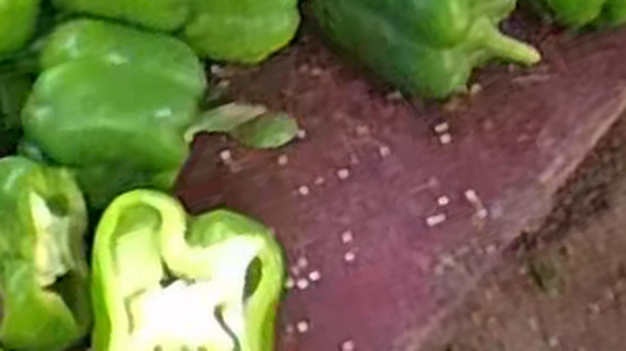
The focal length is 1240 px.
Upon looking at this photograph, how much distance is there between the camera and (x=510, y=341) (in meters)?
0.991

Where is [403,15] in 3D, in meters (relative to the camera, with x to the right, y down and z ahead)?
(0.050, -0.089, 0.690)

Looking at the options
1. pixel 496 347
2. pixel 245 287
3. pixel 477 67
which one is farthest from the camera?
pixel 496 347

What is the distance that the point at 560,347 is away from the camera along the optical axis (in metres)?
0.987

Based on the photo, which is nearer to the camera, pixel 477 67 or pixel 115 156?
pixel 115 156

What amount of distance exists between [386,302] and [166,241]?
0.120 metres

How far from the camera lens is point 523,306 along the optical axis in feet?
3.343

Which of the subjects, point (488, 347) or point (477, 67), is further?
point (488, 347)

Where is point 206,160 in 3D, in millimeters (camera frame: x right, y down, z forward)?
(-60, -8, 701)

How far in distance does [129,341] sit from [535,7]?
0.348 metres

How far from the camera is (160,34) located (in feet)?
2.101

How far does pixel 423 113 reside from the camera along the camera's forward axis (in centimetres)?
71.9

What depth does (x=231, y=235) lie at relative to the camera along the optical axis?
0.598 metres

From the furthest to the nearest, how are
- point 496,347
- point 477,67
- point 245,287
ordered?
point 496,347
point 477,67
point 245,287

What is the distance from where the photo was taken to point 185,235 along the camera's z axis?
595mm

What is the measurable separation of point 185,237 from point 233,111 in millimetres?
138

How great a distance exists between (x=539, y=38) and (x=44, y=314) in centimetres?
36.0

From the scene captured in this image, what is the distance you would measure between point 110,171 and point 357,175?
14.5 cm

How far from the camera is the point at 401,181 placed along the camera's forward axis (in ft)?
2.263

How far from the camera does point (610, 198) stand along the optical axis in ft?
3.569

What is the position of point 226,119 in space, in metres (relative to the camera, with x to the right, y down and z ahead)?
(-0.050, -0.032, 0.715)

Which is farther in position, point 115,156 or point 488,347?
point 488,347

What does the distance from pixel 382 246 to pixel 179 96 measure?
133 millimetres
